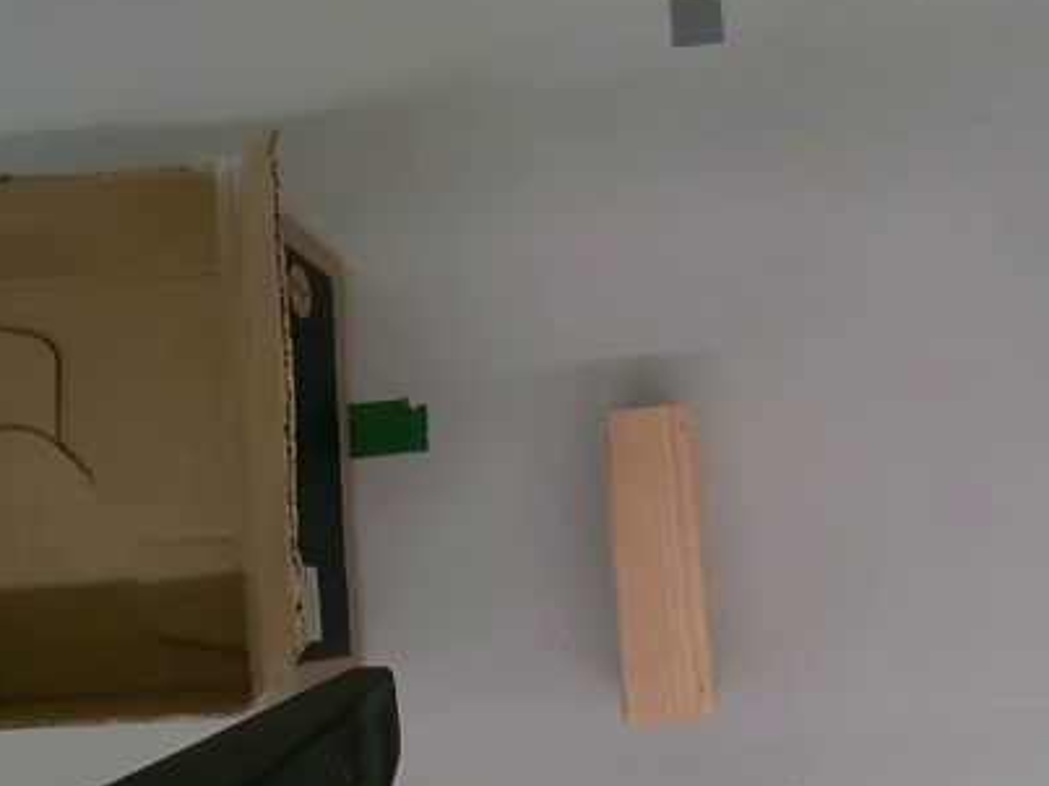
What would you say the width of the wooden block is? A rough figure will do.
34 mm
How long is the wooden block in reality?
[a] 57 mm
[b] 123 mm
b
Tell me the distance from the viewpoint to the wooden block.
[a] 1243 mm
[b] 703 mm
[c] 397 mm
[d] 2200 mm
c
